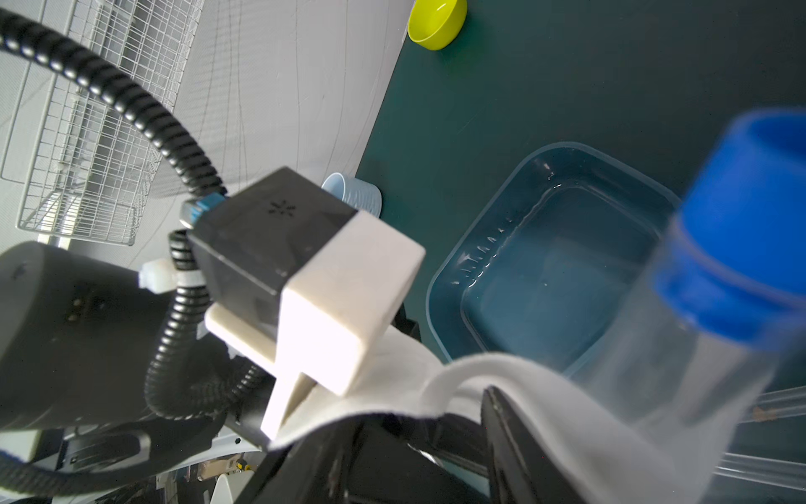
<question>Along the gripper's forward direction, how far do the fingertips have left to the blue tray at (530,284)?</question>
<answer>21.8 centimetres in the pointing direction.</answer>
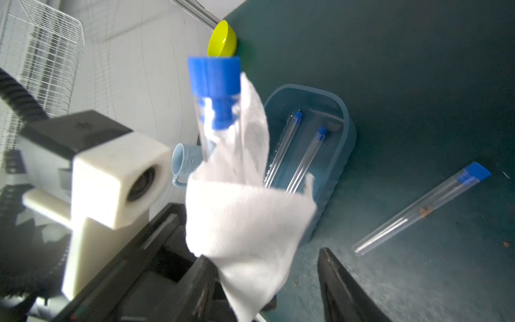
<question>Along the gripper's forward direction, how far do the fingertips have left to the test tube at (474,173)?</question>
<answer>9.3 centimetres in the pointing direction.</answer>
